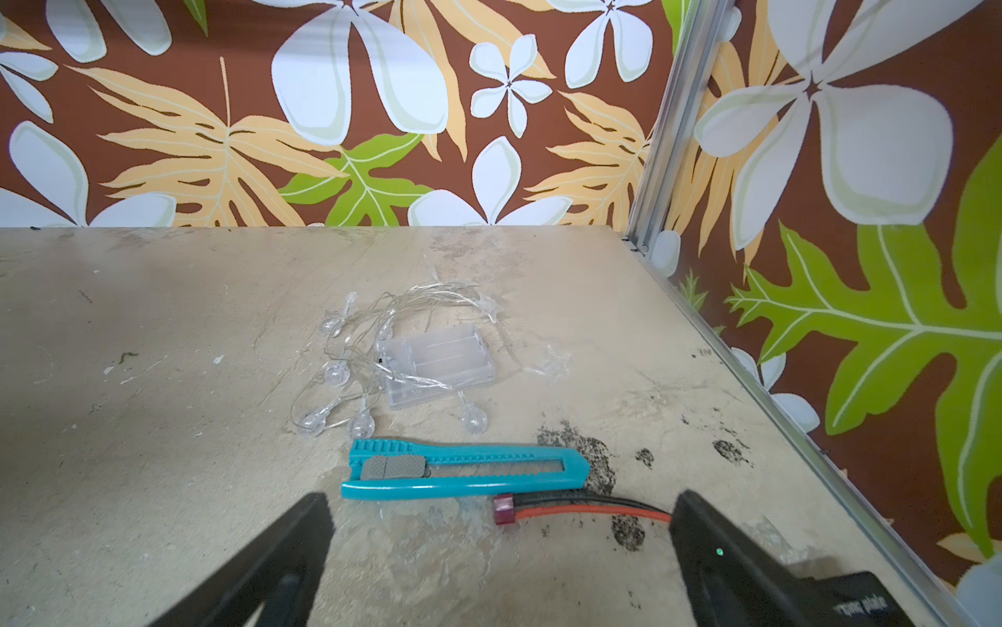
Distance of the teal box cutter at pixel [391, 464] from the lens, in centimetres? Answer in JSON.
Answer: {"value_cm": 20.1}
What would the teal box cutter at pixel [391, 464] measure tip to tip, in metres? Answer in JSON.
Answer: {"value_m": 0.139}
